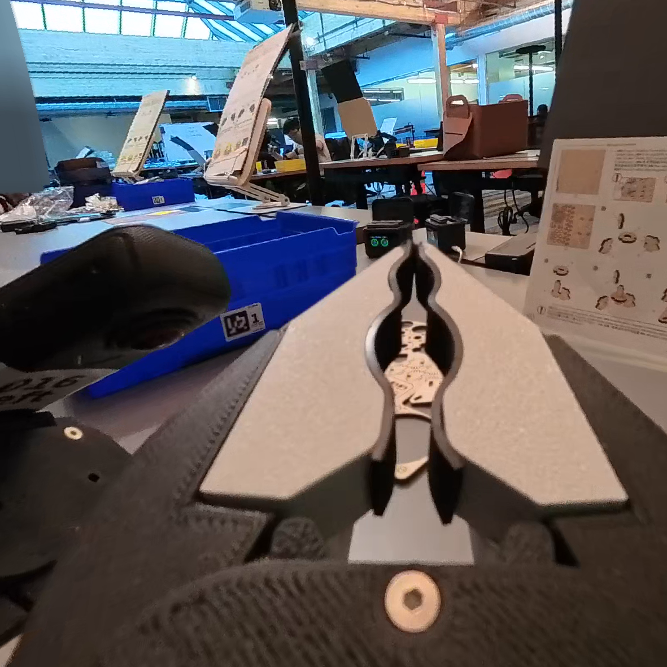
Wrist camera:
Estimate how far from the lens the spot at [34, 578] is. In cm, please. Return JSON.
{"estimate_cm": 14.1}
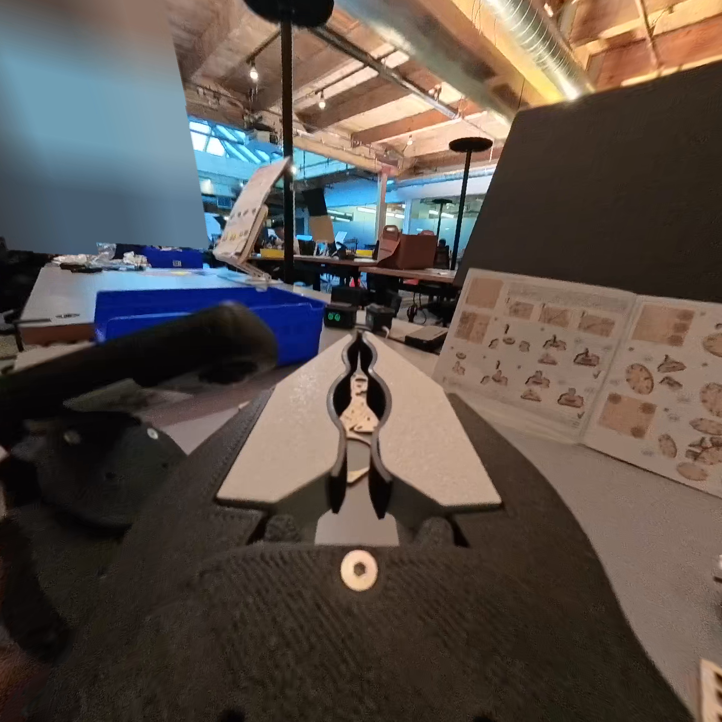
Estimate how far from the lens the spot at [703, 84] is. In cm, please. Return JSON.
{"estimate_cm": 32.7}
